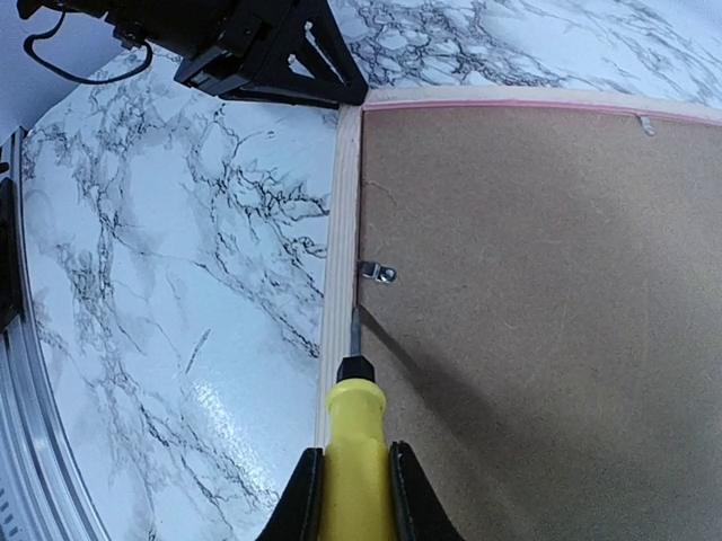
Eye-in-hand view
extra depth of point x=437, y=44 over point x=509, y=136:
6 cm.
Distance (point x=582, y=499, point x=69, y=145):
49 cm.
farthest of point x=608, y=231 and point x=69, y=145:
Point x=69, y=145.
farther one between point x=582, y=499 and point x=670, y=265:
Point x=670, y=265.
